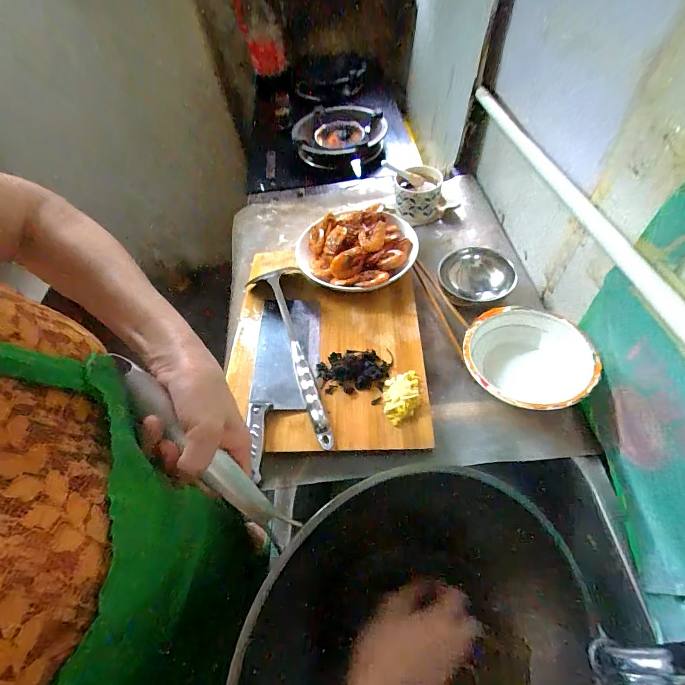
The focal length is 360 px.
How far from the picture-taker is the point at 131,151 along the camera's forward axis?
71.4 centimetres

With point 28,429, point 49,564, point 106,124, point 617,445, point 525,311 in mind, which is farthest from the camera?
point 106,124

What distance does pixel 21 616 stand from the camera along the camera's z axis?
141mm

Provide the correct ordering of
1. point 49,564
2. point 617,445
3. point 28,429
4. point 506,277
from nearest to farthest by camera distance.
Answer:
1. point 49,564
2. point 28,429
3. point 617,445
4. point 506,277

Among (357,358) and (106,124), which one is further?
(106,124)

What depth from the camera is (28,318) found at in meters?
0.212

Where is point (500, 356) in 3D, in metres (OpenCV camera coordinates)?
(0.224, 0.020, 0.507)

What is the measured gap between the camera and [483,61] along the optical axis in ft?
2.311

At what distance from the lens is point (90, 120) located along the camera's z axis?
676 mm

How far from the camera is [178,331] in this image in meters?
0.291

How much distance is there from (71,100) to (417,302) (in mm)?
738

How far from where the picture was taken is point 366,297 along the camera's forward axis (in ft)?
1.897

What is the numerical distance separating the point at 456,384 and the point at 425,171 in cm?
44.7

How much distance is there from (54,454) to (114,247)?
20.7 cm

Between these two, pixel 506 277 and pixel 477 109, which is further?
pixel 477 109

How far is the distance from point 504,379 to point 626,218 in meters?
0.233

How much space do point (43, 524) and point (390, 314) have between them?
0.452 meters

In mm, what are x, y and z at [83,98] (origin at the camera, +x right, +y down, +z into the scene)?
(-474, -446, 655)

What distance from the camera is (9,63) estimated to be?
62.1 centimetres

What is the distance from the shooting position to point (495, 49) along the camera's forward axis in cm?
67.5

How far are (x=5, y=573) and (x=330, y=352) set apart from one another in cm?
40.2

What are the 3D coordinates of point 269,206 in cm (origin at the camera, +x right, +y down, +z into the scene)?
(-16.1, -29.7, 78.4)

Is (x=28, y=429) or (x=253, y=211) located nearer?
(x=28, y=429)
